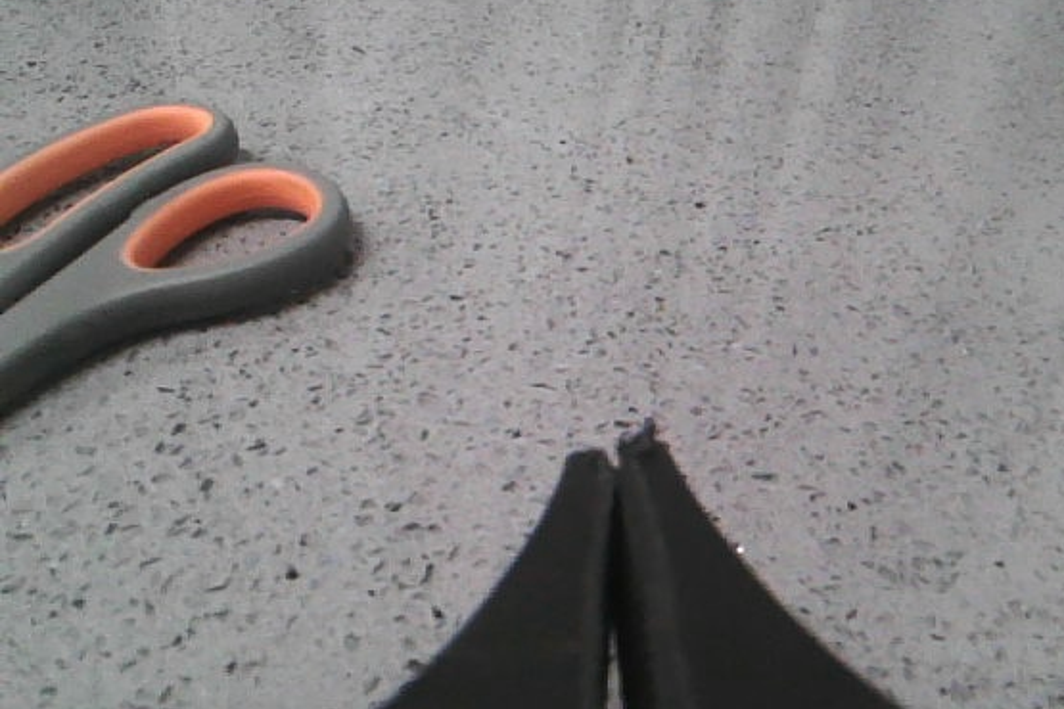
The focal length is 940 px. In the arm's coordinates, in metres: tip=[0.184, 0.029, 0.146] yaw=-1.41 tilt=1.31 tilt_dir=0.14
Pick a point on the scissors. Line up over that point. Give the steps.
Scissors: pixel (87, 282)
Spot straight below the gripper: (611, 685)
Error right in the image ≈ -0.102 m
Error up in the image ≈ 0.072 m
Image right, in the arm's axes = (cos(yaw), sin(yaw)) = (cos(-1.41), sin(-1.41)) = (0.160, -0.987)
Image up, in the arm's axes = (-sin(yaw), cos(yaw)) = (0.987, 0.160)
Move = error right * image right + error up * image up = -0.102 * (0.160, -0.987) + 0.072 * (0.987, 0.160) = (0.055, 0.112) m
Target = tip + move = (0.184, 0.029) + (0.055, 0.112) = (0.239, 0.141) m
Length of the move = sqrt(0.055^2 + 0.112^2) = 0.125 m
Lined up before the move (within 0.02 m)? 0.125 >= 0.02, so no
